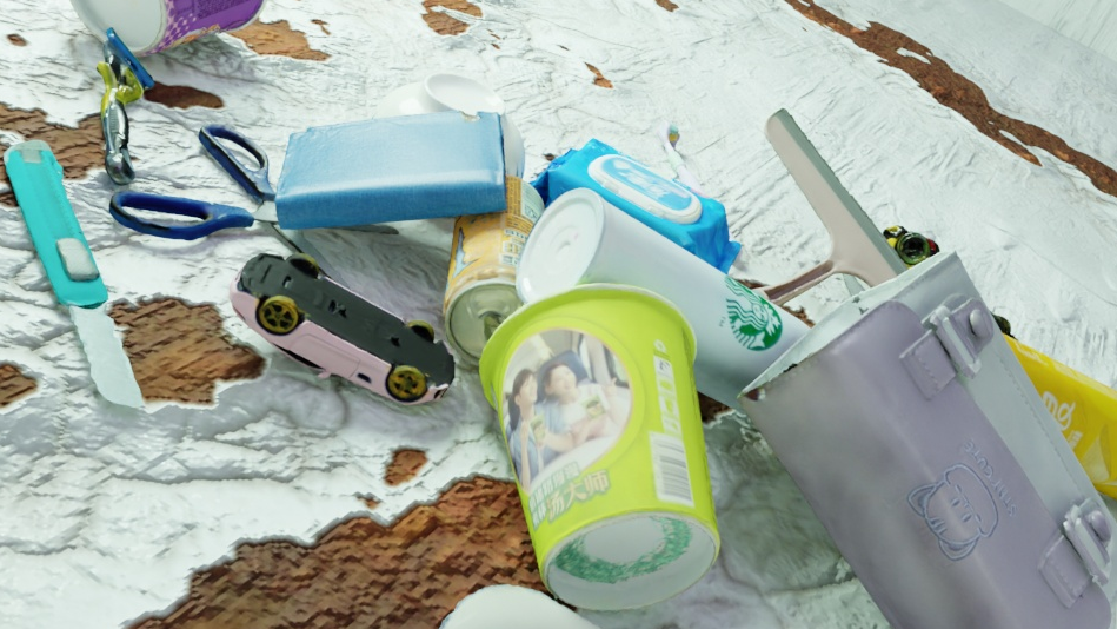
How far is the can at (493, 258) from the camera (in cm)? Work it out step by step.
Edges: (511, 175), (465, 363)
Actual size ≈ 11.4 cm
Size in the image = sqrt((511 - 465)^2 + (363 - 175)^2) = 194 px
Focal length ≈ 1080 px
Distance = focal length * actual size / size in the image = 1080 * 11.4 / 194 = 63.5 cm
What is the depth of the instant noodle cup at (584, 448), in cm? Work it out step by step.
Edges: (567, 290), (663, 601)
Actual size ≈ 15.3 cm
Size in the image = sqrt((663 - 567)^2 + (601 - 290)^2) = 325 px
Distance = focal length * actual size / size in the image = 1080 * 15.3 / 325 = 50.8 cm
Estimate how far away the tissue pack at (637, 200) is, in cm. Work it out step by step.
Edges: (539, 174), (741, 248)
Actual size ≈ 15.4 cm
Size in the image = sqrt((741 - 539)^2 + (248 - 174)^2) = 215 px
Distance = focal length * actual size / size in the image = 1080 * 15.4 / 215 = 77.4 cm
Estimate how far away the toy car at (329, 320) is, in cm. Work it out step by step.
Edges: (238, 274), (448, 390)
Actual size ≈ 12.3 cm
Size in the image = sqrt((448 - 238)^2 + (390 - 274)^2) = 240 px
Distance = focal length * actual size / size in the image = 1080 * 12.3 / 240 = 55.4 cm
